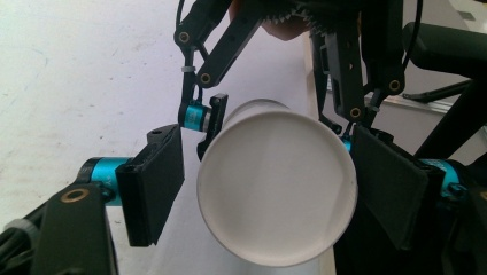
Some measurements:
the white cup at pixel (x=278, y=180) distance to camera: 9.2 cm
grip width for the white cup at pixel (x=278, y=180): 4.8 cm
